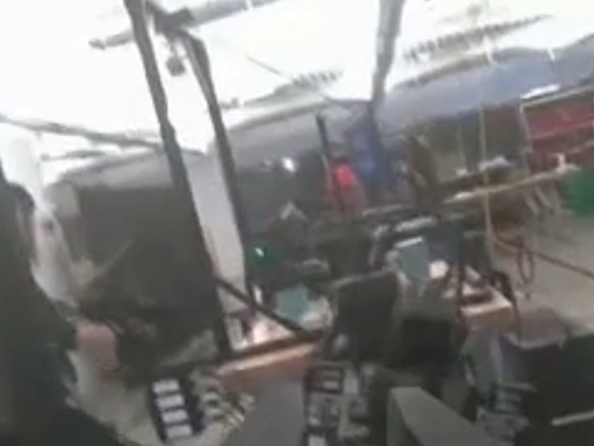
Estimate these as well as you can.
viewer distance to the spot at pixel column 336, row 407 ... 61.8 cm
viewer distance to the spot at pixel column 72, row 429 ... 80.1 cm
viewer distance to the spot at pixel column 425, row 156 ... 470.3 cm
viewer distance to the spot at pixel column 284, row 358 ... 207.5 cm
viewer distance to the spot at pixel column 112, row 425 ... 81.1 cm
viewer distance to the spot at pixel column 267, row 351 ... 220.3 cm
